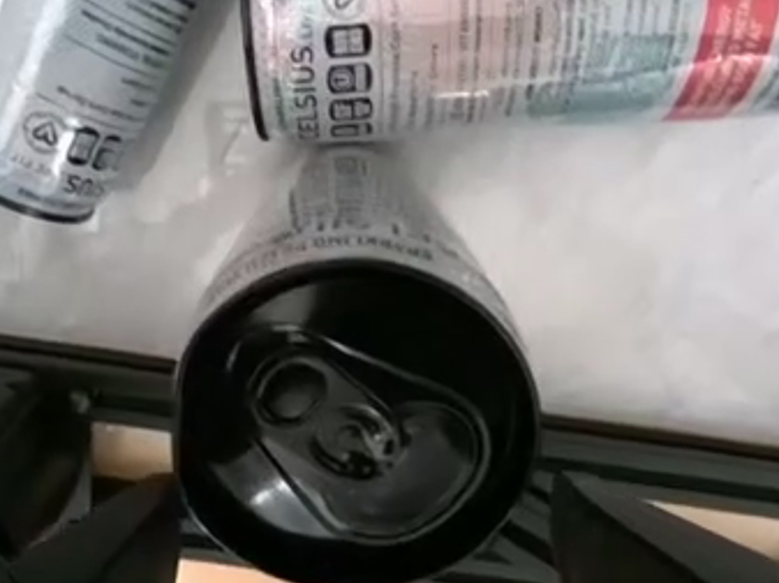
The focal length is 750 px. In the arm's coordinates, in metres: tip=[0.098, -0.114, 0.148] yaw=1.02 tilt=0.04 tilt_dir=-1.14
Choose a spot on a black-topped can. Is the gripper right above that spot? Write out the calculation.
Black-topped can: at (354, 422)
Spot straight below the gripper: (358, 482)
Offset right in the picture ≈ 0.000 m
Offset up in the picture ≈ 0.010 m
Picture right, in the arm's axes = (cos(yaw), sin(yaw)) = (cos(1.02), sin(1.02)) = (0.523, 0.852)
Picture up, in the arm's axes = (-sin(yaw), cos(yaw)) = (-0.852, 0.523)
Move = offset right · picture right + offset up · picture up = 0.000 · (0.523, 0.852) + 0.010 · (-0.852, 0.523) = (-0.009, 0.005) m
New position = tip + move = (0.098, -0.114) + (-0.009, 0.005) = (0.089, -0.109) m
Length of the move = √((-0.009)² + 0.005²) = 0.010 m
Lined up (within 0.02 m)? 0.010 < 0.02, so yes
